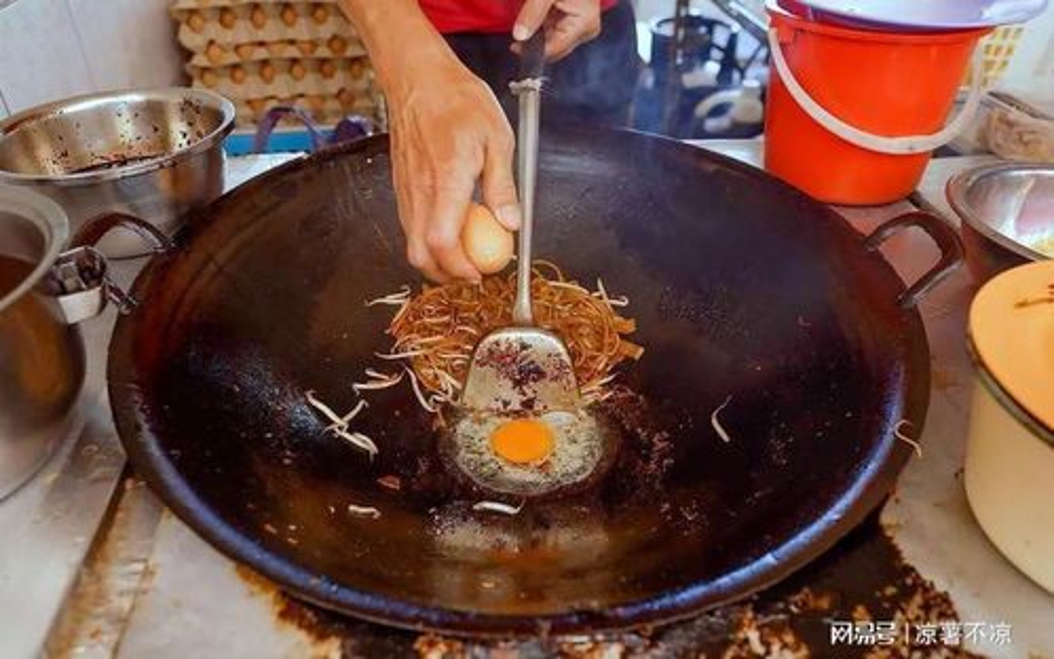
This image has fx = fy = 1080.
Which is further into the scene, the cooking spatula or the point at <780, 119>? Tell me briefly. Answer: The more distant is the point at <780, 119>.
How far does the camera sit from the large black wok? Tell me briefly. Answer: The depth is 33.9 in.
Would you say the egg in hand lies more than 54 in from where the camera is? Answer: No
